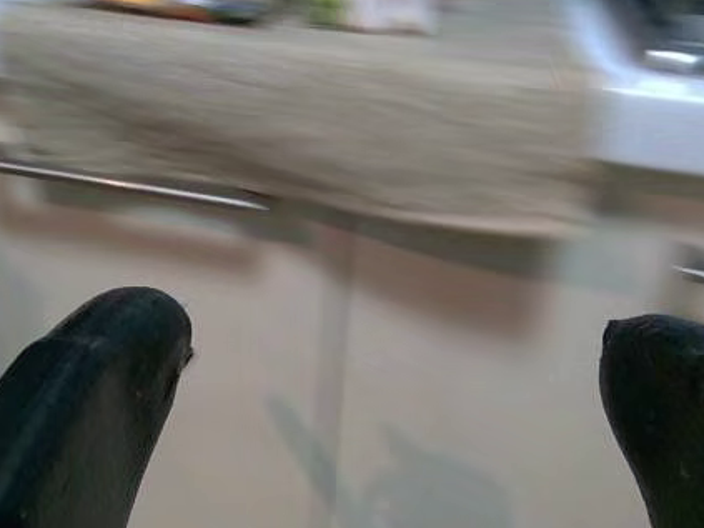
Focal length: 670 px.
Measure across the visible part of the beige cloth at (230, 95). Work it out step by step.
Real size: about 32.7 cm
Endpoints: (9, 85), (592, 114)
Size in the image = sqrt((592 - 9)^2 + (114 - 85)^2) = 584 px
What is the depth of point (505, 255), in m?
0.388
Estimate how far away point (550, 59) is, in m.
0.351
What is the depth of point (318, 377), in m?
0.472
